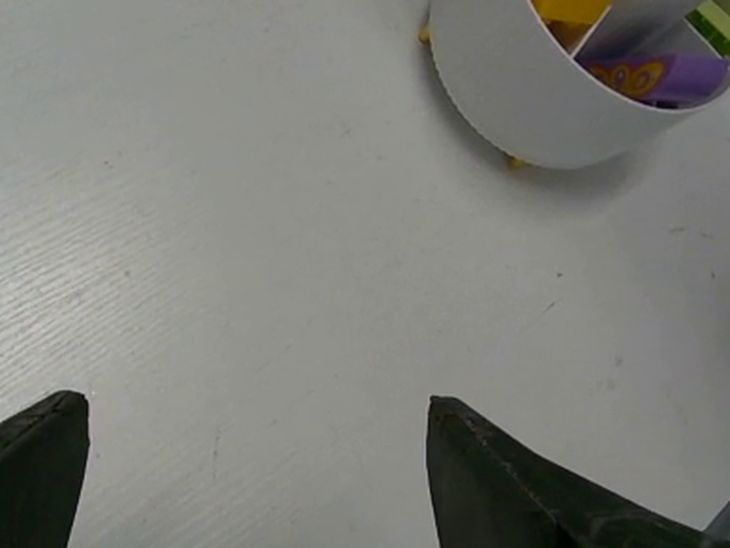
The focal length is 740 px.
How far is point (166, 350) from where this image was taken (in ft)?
1.074

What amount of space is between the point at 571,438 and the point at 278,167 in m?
0.214

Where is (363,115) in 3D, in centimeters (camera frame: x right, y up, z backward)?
(-0.2, 8.5, -40.7)

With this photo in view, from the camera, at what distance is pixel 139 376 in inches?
12.56

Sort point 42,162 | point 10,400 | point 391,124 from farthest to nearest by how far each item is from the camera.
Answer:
point 391,124 → point 42,162 → point 10,400

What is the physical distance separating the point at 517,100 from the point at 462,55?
0.123 feet

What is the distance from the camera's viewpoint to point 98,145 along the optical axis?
1.113 feet

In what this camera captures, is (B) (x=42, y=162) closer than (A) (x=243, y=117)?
Yes

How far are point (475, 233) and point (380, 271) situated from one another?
0.214 feet

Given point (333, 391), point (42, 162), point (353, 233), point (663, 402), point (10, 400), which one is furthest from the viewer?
point (663, 402)

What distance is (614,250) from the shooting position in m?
0.458

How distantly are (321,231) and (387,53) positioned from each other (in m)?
0.117

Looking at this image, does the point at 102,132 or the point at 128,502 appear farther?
the point at 102,132

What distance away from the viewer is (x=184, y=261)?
343 mm

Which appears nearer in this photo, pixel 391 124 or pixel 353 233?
pixel 353 233

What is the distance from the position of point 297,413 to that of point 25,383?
12.4 cm

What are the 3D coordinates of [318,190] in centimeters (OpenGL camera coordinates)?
(-2.5, 4.3, -38.3)

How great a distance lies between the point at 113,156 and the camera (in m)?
0.341

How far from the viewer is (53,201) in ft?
1.060

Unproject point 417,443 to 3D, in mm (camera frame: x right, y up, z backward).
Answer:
(26, -85, -369)

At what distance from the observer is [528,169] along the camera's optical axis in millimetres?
446

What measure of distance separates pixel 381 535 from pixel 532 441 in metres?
0.101

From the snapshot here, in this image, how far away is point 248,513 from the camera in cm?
32.3
